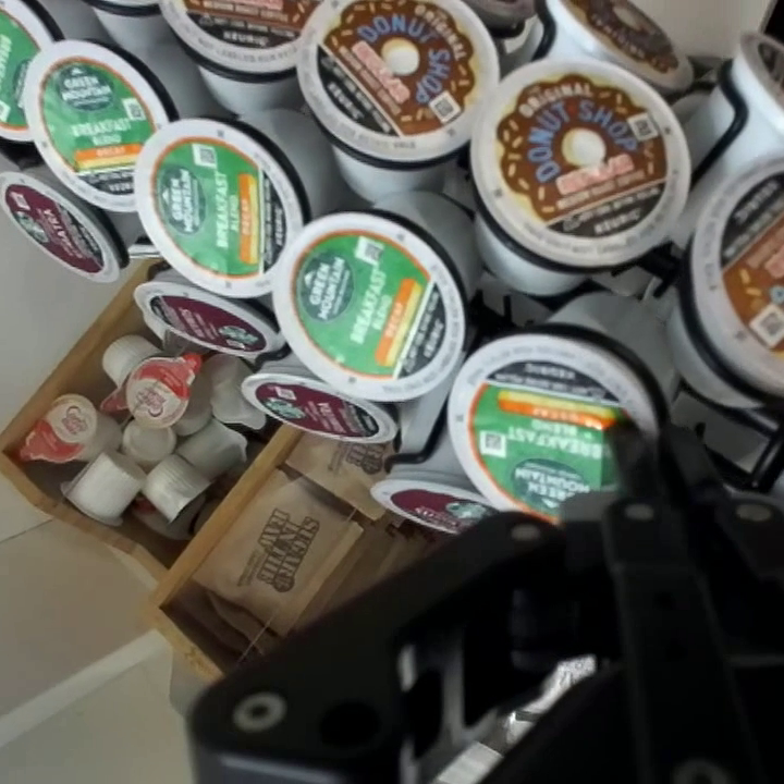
[request] Teleop here, how wide is the small white cup at <101, 491> so I can set the jaws?
[a] 0.027 m
[b] 0.039 m
[reply] a
[request] i need the depth for the small white cup at <101, 491>
[a] 0.053 m
[b] 0.205 m
[c] 0.104 m
[d] 0.403 m
[reply] d
